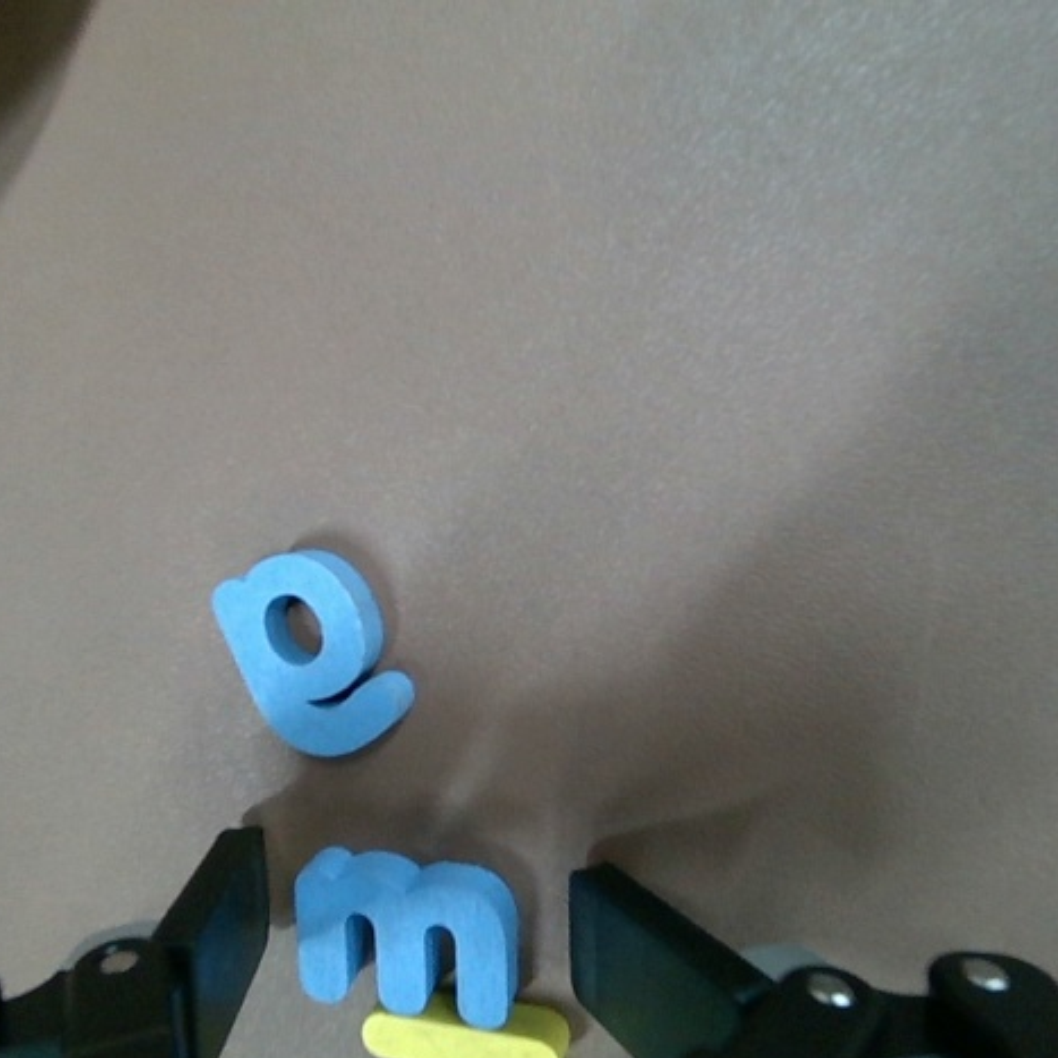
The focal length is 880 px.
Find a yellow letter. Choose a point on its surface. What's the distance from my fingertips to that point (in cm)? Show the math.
Where the fingertips would meet: pixel (425, 866), depth ≈ 16.4 cm
Yellow letter: pixel (467, 1050), depth ≈ 14.0 cm
Ahead = object depth - fingertip depth = 14.0 - 16.4 = -2.4 cm
Right of the fingertips ≈ 0.8 cm
Down from the fingertips ≈ 2.1 cm
Distance = sqrt(ahead^2 + right^2 + down^2) = sqrt((-2.4)^2 + 0.8^2 + 2.1^2) = 3.3 cm
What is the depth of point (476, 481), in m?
0.13
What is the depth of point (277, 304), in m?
0.14
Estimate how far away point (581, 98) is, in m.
0.12
